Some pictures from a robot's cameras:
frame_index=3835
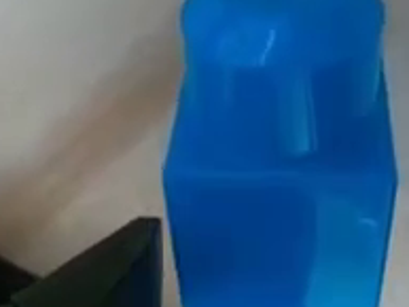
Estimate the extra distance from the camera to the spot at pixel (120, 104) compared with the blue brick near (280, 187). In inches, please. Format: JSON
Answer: {"answer_in": 1.4}
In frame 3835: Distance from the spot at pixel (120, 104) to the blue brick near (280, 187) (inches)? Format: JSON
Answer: {"answer_in": 1.9}
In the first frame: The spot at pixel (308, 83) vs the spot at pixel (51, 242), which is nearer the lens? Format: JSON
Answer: {"answer": "spot at pixel (308, 83)"}
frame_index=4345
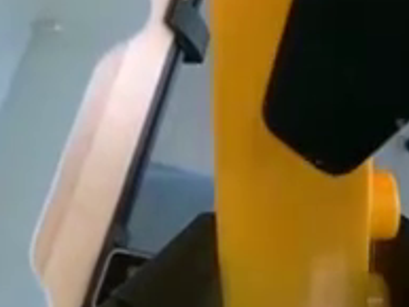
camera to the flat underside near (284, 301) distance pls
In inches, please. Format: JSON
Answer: {"answer_in": 3.4}
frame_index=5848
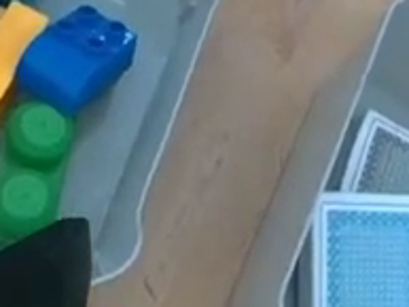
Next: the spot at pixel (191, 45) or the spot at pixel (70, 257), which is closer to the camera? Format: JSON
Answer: {"answer": "spot at pixel (70, 257)"}
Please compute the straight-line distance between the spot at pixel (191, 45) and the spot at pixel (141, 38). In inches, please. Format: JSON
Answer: {"answer_in": 1.8}
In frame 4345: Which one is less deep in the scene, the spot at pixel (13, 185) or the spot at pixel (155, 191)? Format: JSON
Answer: {"answer": "spot at pixel (13, 185)"}
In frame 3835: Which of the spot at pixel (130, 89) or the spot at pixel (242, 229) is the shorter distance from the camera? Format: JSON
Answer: {"answer": "spot at pixel (242, 229)"}
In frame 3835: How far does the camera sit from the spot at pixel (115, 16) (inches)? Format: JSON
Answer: {"answer_in": 4.5}
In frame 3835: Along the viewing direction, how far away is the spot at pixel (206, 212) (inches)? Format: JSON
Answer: {"answer_in": 3.9}
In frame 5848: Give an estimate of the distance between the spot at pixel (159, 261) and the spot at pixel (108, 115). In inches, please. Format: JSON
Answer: {"answer_in": 3.0}
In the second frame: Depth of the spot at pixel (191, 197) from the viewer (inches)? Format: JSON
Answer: {"answer_in": 21.9}
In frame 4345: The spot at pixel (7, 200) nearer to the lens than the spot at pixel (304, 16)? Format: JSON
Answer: {"answer": false}
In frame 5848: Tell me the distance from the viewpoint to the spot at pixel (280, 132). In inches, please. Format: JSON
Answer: {"answer_in": 15.0}
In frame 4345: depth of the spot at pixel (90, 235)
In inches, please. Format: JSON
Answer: {"answer_in": 18.0}
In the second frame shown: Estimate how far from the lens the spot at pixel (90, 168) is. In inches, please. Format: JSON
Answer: {"answer_in": 17.8}
